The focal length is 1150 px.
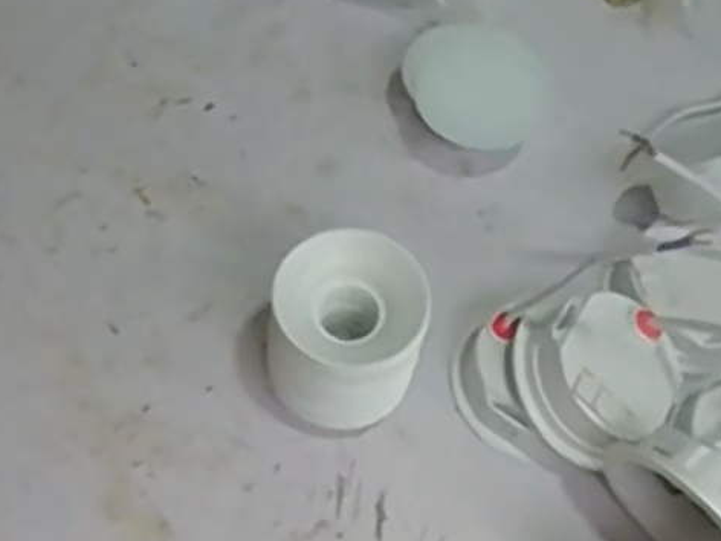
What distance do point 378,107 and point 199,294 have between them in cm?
13.0

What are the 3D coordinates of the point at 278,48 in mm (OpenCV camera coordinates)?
(-40, -110, 567)

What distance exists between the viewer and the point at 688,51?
23.02 inches

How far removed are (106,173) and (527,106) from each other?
20.2cm

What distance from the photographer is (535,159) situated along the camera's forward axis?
542 millimetres

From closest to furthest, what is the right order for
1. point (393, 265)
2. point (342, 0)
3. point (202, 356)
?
point (393, 265)
point (202, 356)
point (342, 0)

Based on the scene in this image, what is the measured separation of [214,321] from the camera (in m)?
0.488

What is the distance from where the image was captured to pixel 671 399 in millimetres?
466

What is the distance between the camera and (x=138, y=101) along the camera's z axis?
543 millimetres

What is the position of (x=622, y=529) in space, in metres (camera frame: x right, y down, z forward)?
(0.101, 0.100, 0.455)

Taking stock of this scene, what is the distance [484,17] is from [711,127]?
0.396ft

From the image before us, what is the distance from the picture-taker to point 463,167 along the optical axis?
53.9cm

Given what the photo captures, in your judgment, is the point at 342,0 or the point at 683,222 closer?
the point at 683,222

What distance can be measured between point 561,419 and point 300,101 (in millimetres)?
205

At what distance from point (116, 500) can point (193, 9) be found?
0.251 m

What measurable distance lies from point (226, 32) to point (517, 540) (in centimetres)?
27.9

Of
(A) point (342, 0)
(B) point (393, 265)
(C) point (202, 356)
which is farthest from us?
(A) point (342, 0)

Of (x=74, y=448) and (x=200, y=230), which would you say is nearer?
(x=74, y=448)

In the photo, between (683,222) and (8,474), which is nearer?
(8,474)

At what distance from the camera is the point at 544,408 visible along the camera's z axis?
1.467 ft

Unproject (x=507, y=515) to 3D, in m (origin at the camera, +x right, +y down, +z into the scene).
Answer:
(0.057, 0.095, 0.455)

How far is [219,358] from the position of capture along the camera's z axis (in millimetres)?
480

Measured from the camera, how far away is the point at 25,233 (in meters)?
0.508
